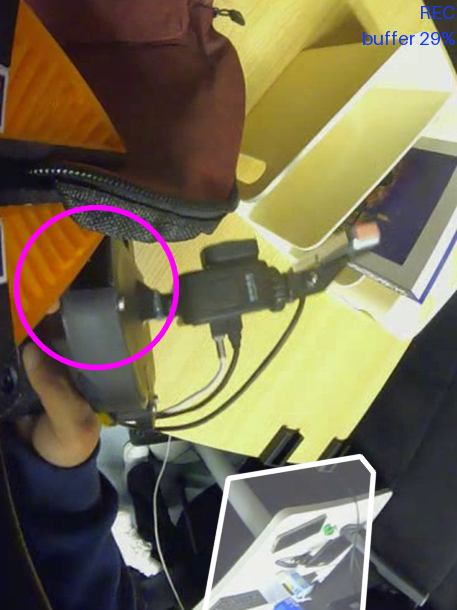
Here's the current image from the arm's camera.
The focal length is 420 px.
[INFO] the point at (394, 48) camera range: 26.7cm
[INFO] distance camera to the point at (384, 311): 46.9cm
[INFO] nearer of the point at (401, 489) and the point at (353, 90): The point at (353, 90)
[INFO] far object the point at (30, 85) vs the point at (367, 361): The point at (367, 361)
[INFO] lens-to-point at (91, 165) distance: 11.3cm
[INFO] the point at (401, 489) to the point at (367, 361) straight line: 71.6cm
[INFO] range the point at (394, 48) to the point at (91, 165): 30.9cm
